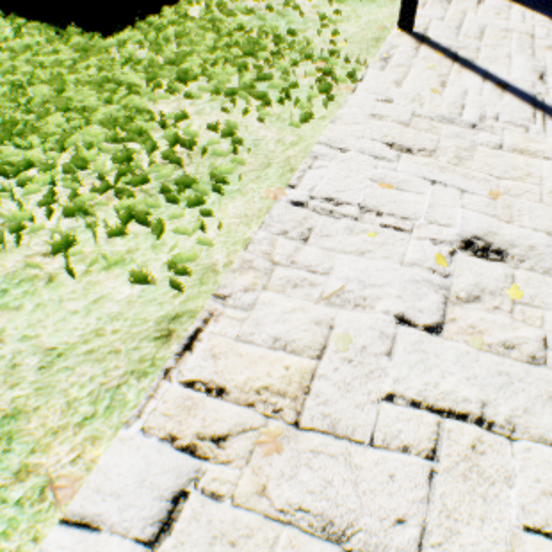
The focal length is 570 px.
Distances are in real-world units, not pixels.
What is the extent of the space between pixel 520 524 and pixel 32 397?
5.97 feet

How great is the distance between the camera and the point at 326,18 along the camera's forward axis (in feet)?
18.1

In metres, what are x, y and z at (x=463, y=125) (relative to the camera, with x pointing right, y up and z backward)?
(1.42, 1.14, -4.03)

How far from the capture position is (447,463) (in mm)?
2160

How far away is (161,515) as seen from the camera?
2.07 metres

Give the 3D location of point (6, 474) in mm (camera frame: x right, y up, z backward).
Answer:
(-852, -619, -2249)

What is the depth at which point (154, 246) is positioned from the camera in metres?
3.07

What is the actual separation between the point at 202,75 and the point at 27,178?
1.70 m

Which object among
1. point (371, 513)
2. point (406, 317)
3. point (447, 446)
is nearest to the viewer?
point (371, 513)

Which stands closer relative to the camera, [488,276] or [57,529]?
[57,529]

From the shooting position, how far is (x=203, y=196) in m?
3.29

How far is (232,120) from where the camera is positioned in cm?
404

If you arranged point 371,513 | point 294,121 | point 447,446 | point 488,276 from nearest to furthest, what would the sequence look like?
point 371,513 < point 447,446 < point 488,276 < point 294,121

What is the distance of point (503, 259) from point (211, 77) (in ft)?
8.90

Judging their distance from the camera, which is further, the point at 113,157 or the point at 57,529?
the point at 113,157

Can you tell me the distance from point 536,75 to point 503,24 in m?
1.48

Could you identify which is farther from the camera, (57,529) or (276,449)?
(276,449)

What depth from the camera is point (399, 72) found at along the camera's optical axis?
4.69 m

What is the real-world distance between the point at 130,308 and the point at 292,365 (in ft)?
2.62

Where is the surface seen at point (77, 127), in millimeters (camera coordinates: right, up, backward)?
(-1214, 961, -3767)

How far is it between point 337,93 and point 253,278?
86.3 inches

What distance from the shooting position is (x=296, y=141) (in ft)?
12.7

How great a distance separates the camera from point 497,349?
252 cm
